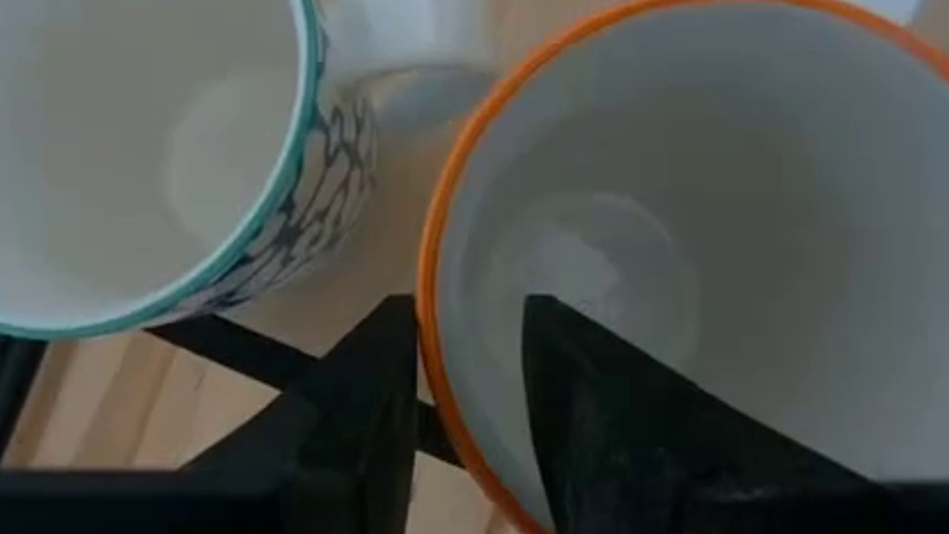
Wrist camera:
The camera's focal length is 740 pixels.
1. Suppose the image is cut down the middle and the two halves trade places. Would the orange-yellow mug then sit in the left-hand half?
Yes
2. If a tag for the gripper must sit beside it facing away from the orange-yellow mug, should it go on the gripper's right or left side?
Left
